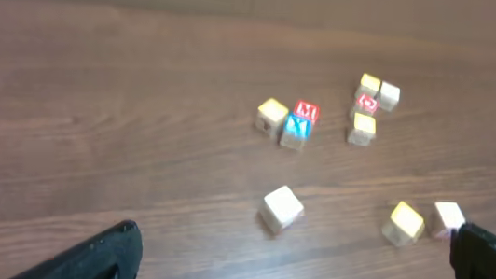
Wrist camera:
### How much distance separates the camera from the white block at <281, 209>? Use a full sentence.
Along the camera's viewing axis, the white block at <281, 209> is 0.297 metres out.

